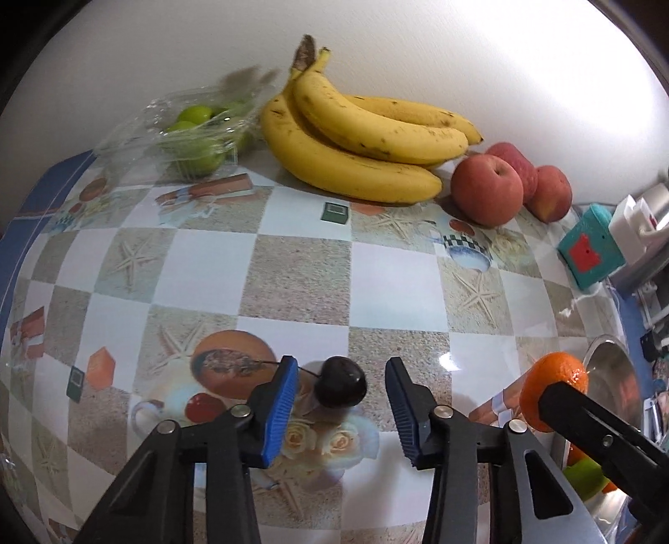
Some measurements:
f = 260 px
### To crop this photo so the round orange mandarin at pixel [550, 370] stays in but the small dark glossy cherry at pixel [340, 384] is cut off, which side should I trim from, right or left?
Left

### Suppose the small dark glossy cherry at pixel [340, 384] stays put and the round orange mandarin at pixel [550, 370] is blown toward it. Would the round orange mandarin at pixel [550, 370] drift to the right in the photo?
No

